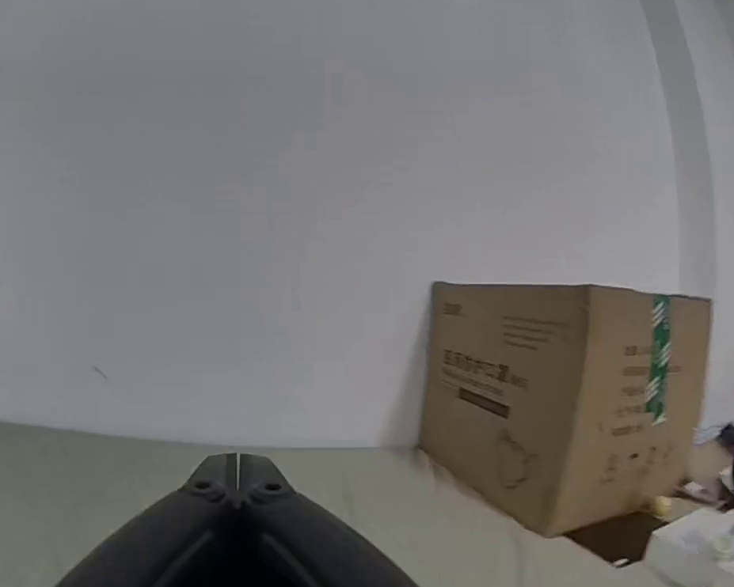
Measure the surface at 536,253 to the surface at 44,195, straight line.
Approx. 61.6 inches.
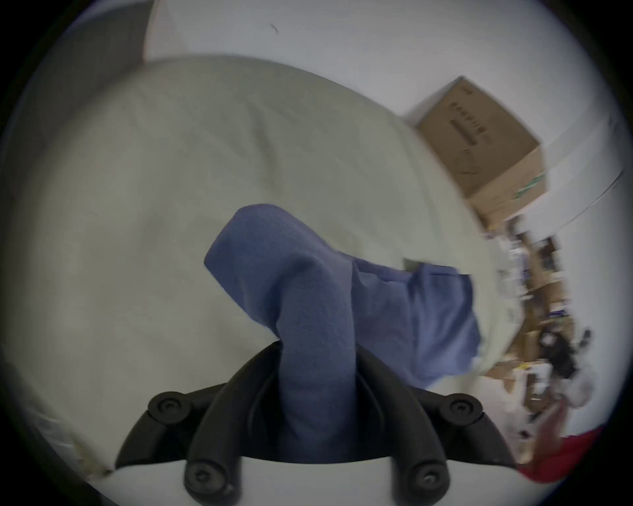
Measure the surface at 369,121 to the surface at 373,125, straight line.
Approx. 1.1 inches.
